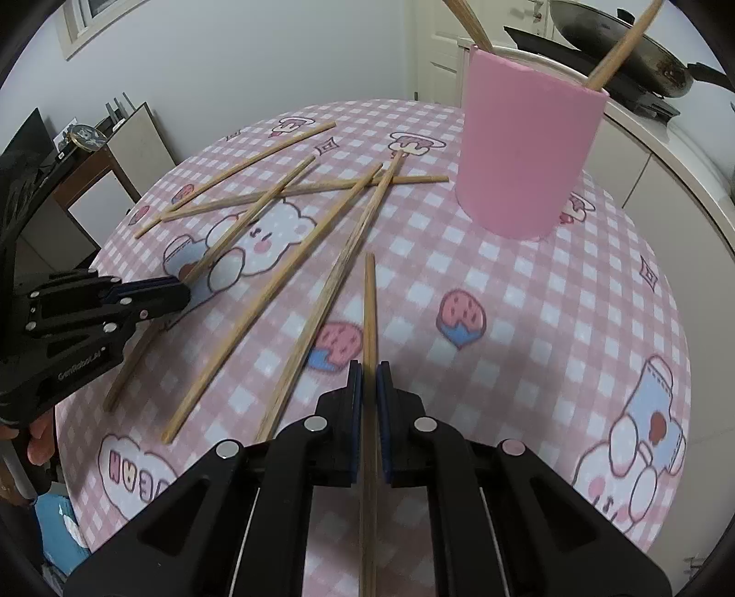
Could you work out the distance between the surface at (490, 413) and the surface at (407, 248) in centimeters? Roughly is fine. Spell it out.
Ten centimetres.
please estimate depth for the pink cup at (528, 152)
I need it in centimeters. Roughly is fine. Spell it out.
Eleven centimetres.
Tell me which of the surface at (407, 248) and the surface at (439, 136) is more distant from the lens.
The surface at (439, 136).
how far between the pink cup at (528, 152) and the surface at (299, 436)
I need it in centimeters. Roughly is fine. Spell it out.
Sixteen centimetres.
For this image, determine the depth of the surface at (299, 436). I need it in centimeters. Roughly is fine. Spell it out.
Seven centimetres.
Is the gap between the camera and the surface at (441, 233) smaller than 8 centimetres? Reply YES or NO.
NO.
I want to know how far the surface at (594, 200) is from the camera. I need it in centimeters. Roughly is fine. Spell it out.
Eighteen centimetres.
